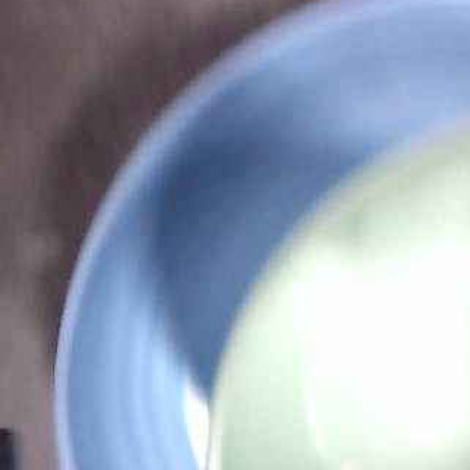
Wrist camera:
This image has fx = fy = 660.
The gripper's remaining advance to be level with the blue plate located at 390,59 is 2.8 inches.
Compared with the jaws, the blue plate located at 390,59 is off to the right.
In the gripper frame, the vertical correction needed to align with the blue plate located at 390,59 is 2.6 inches up.
